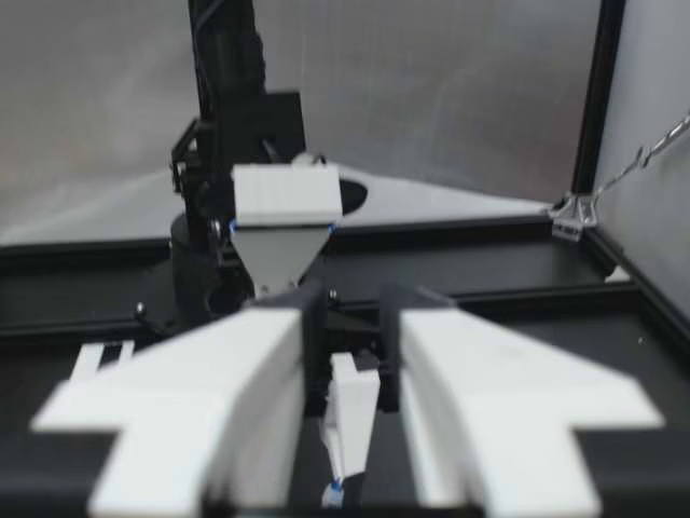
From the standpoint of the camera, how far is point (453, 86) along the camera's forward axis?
888 mm

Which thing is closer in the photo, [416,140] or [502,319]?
[502,319]

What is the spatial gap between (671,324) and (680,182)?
14.7cm

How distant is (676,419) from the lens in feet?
1.816

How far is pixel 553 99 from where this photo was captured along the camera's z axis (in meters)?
0.878

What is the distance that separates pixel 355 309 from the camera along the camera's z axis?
2.199 ft

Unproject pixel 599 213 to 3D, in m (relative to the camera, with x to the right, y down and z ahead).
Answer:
(0.331, -0.072, 0.881)

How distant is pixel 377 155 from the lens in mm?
944

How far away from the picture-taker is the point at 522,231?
0.821m

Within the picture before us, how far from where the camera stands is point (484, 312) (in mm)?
681

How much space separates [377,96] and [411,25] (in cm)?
10.0

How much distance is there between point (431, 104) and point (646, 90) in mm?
264

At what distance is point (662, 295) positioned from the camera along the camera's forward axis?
69.4 centimetres

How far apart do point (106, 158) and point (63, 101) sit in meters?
0.083

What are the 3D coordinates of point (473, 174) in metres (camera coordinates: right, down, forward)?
(0.181, -0.130, 0.942)

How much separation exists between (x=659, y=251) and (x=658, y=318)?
103 mm

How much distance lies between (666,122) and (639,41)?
0.109m

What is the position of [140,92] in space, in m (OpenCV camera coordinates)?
(-0.244, -0.215, 0.835)

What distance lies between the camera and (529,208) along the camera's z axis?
897 mm
